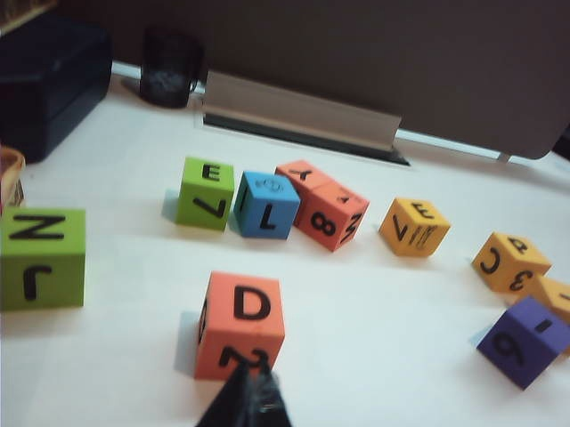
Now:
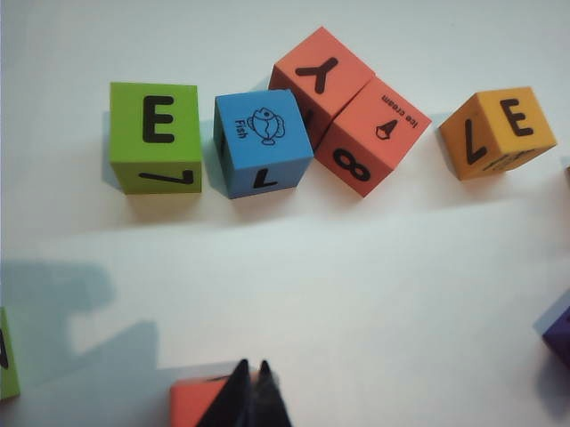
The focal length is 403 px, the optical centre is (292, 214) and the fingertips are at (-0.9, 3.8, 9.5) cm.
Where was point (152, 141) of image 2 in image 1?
[207, 178]
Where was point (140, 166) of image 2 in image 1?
[197, 190]
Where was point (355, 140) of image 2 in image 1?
[325, 201]
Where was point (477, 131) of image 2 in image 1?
[400, 217]
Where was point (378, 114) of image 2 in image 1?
[337, 193]
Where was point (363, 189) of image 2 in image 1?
[331, 244]
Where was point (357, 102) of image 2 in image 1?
[325, 187]
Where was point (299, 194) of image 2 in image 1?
[288, 244]
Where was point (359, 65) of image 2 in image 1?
[325, 175]
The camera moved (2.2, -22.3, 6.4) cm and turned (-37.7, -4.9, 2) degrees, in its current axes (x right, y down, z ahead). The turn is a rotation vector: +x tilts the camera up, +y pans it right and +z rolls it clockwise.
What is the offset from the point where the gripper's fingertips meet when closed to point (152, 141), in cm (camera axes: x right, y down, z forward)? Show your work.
In image 1: (207, 178)
Lens distortion: small
Corrected for the turn = (207, 178) rotated by (37.7, 4.9, -2) degrees = (213, -151)
Disparity in y = -151 - 141 = -292 px
Pixels from centre = -151 - 214 = -365 px
Depth = (focal length * move down - pixels from centre * move ahead) / disparity = (403 * (-22.3) - (-365) * 6.4) / (-292) = (-8986.9 - (-2336)) / (-292) = -6650.9 / (-292) = 22.8 cm
Right of the camera = (x - centre x) * depth / focal length = (152 - 292) * 22.8 / 403 = -7.9 cm
Down from the camera = (y - centre y) * depth / focal length = (141 - 214) * 22.8 / 403 = -4.1 cm
From the fingertips = (right, down, depth) - fingertips = (-7.9, -4.1, 22.8) - (-0.9, 3.8, 9.5) = (-7.0, -7.9, 13.3) cm
Between the fingers? no
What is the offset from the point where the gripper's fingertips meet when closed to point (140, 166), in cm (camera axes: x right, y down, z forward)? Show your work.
In image 1: (197, 190)
Lens distortion: small
Corrected for the turn = (197, 190) rotated by (37.7, 4.9, -2) degrees = (203, -129)
Disparity in y = -129 - 166 = -295 px
Pixels from centre = -129 - 214 = -343 px
Depth = (focal length * move down - pixels from centre * move ahead) / disparity = (403 * (-22.3) - (-343) * 6.4) / (-295) = (-8986.9 - (-2195.2)) / (-295) = -6791.7 / (-295) = 23.0 cm
Right of the camera = (x - centre x) * depth / focal length = (140 - 292) * 23.0 / 403 = -8.7 cm
Down from the camera = (y - centre y) * depth / focal length = (166 - 214) * 23.0 / 403 = -2.7 cm
From the fingertips = (right, down, depth) - fingertips = (-8.7, -2.7, 23.0) - (-0.9, 3.8, 9.5) = (-7.8, -6.5, 13.5) cm
Between the fingers? no
